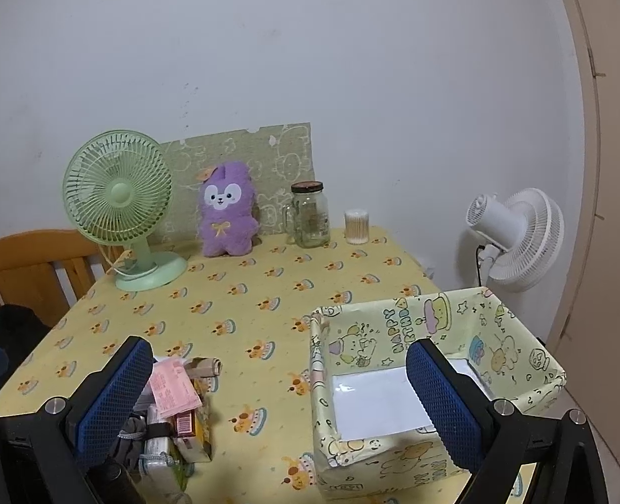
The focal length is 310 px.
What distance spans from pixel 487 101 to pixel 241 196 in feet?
2.480

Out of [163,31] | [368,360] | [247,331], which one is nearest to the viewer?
[368,360]

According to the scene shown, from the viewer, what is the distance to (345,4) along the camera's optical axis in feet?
1.946

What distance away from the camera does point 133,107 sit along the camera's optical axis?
24.80 inches

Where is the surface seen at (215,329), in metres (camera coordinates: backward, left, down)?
(-0.431, 0.139, 0.116)

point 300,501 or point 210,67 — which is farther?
point 210,67

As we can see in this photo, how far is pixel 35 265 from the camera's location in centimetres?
71.0

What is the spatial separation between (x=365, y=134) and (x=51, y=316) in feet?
3.851

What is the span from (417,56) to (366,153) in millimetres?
315

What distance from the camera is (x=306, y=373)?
0.342 metres

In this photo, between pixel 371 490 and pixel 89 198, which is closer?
pixel 371 490

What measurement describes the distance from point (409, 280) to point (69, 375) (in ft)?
1.878

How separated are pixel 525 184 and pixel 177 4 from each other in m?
1.153

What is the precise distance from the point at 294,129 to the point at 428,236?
47.9 centimetres

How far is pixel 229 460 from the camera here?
9.07 inches

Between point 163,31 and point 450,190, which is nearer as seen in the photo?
point 163,31

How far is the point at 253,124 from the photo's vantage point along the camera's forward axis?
2.284ft

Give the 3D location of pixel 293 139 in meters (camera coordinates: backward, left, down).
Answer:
(-0.723, 0.036, -0.276)

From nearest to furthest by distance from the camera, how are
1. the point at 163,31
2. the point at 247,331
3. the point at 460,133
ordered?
the point at 247,331 < the point at 163,31 < the point at 460,133

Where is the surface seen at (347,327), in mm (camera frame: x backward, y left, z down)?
(-293, -37, 73)

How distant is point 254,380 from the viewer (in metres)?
0.333

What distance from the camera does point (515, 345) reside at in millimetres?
226

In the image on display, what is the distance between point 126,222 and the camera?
0.481 m
